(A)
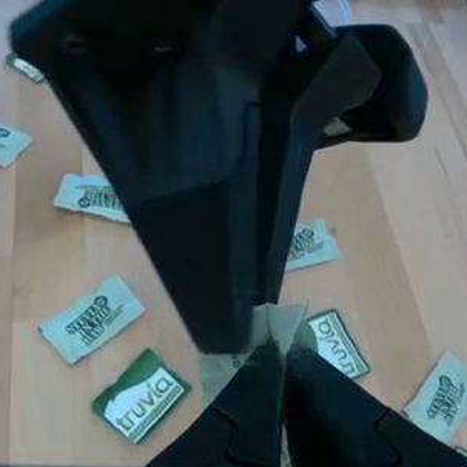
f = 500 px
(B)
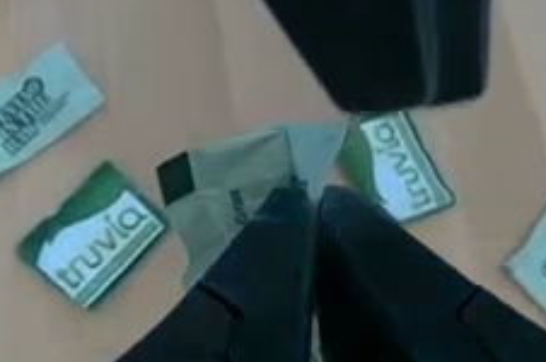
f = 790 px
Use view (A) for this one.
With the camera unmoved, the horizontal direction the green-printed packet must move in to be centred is right.
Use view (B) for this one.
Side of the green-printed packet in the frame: left.
